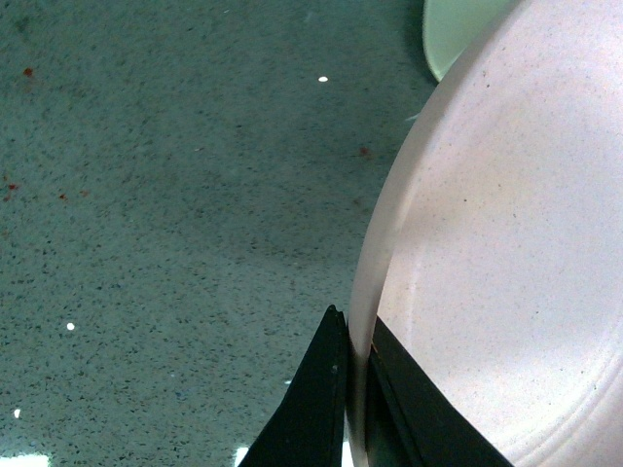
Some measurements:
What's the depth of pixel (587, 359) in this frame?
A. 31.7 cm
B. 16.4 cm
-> B.
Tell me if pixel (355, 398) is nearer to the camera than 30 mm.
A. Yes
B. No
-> B.
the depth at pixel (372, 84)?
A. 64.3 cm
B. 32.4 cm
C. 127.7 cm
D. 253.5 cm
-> B.
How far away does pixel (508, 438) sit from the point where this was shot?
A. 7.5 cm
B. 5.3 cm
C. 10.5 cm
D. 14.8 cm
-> D.
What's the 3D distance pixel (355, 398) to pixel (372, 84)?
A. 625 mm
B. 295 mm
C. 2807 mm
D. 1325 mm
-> B.
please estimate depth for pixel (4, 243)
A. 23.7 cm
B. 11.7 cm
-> A.
